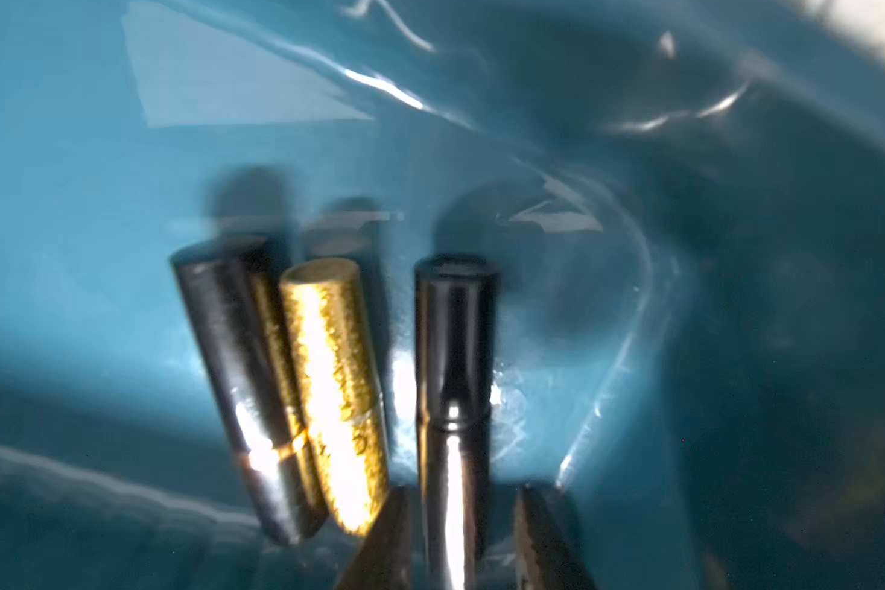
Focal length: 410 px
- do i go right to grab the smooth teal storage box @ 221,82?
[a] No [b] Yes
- [a]
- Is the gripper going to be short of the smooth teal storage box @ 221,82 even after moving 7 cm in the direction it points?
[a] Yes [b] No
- [b]
